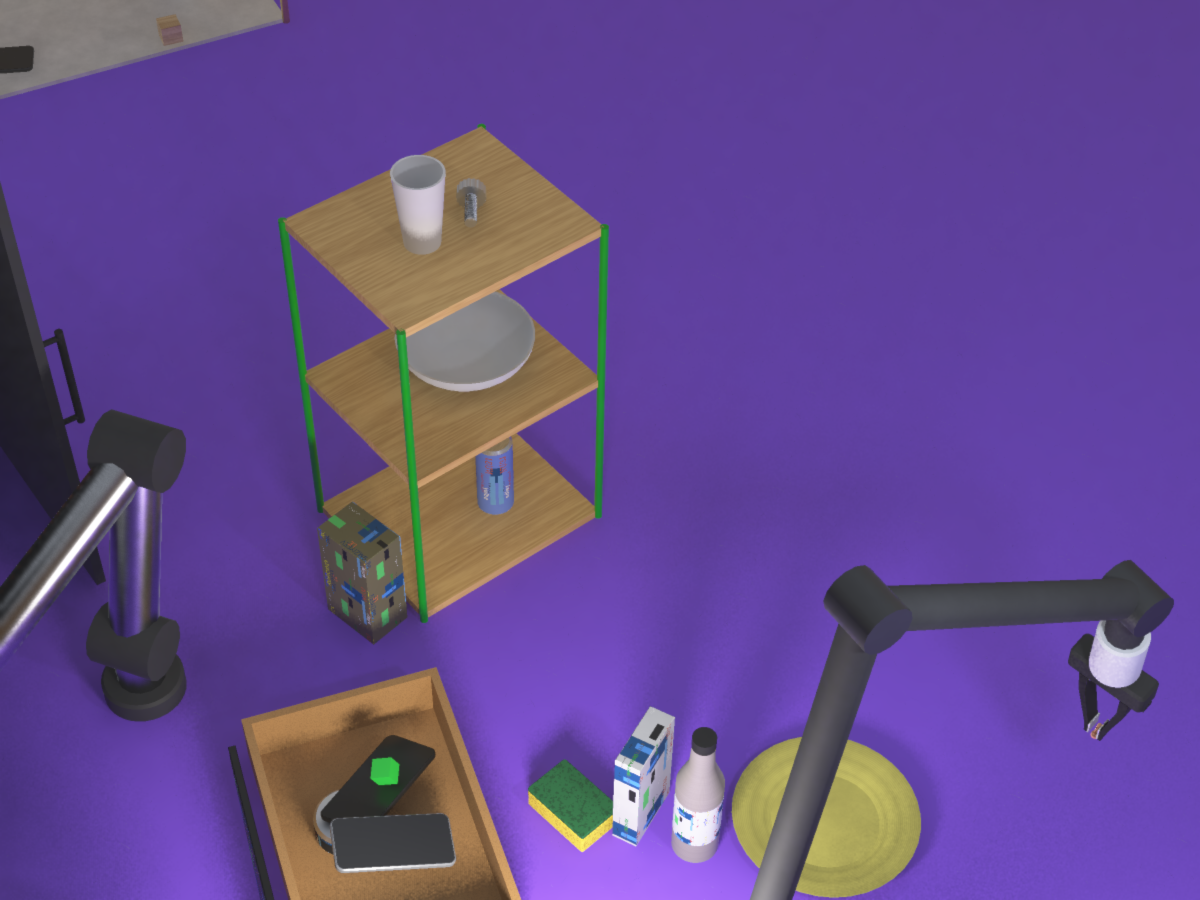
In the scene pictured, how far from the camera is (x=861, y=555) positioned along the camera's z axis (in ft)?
9.262

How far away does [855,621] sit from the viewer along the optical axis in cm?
169.7

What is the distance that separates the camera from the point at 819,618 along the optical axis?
2.743 metres

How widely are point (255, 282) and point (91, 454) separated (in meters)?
0.850

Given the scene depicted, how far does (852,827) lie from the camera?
2.507 m

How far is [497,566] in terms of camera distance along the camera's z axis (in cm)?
278.2

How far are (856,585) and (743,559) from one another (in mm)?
1109

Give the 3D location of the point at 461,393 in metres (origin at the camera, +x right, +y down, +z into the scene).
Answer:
(-0.186, -0.076, 2.639)

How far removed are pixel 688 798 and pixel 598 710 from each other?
0.943ft

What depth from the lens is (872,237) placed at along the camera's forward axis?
3.301m

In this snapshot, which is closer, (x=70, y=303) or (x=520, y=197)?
(x=520, y=197)

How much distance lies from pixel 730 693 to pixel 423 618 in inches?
17.17

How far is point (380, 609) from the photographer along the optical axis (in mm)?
2664

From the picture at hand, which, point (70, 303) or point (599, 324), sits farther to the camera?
point (70, 303)

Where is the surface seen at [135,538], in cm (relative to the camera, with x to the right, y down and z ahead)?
(-57.9, 11.0, 245.2)

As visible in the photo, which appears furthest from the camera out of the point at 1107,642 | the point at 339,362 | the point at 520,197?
the point at 339,362

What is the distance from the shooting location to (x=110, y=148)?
11.260 ft
